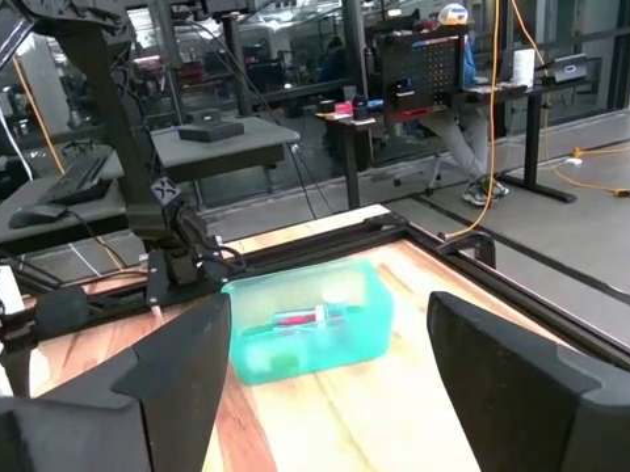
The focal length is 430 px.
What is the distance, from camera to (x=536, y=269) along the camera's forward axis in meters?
2.16

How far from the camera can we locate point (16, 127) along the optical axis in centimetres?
305.8

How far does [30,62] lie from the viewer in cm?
299.2

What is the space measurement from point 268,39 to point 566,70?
2127 mm

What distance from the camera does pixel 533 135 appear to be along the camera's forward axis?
120.46 inches

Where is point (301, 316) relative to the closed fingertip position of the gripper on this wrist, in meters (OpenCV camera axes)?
(-0.022, 0.076, 0.389)

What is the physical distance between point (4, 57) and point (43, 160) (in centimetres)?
329.2

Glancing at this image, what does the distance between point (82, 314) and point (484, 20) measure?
10.299 feet

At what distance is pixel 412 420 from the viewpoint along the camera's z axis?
37.4 cm

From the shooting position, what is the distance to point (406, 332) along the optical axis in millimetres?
489

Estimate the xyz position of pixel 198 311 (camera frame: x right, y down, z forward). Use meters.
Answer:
(-0.026, 0.017, 0.092)

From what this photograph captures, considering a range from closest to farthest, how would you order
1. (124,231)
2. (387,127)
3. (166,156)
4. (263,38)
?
(124,231)
(166,156)
(387,127)
(263,38)

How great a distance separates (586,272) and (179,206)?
210.4 centimetres

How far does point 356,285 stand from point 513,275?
1.87 m

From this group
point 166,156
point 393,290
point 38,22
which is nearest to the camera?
point 38,22

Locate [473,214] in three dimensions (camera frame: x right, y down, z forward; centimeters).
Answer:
(105.1, -14.5, 287.7)

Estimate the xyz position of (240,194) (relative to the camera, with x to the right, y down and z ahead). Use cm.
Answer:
(-63.1, -35.0, 356.6)

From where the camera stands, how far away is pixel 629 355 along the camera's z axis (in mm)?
391

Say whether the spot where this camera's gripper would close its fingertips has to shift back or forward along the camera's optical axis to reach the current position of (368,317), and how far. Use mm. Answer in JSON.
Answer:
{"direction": "forward", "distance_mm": 326}

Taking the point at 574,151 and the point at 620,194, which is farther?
the point at 574,151

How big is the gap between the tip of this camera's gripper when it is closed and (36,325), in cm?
33.6

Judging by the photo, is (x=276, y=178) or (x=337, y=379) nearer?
(x=337, y=379)

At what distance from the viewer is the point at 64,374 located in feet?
1.61

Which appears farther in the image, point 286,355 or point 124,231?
point 124,231

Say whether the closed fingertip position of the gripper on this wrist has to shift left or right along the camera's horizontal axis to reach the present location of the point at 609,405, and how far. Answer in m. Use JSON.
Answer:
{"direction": "right", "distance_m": 0.032}

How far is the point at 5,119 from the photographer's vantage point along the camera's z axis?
3026 millimetres

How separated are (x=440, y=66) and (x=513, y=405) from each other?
2.51 metres
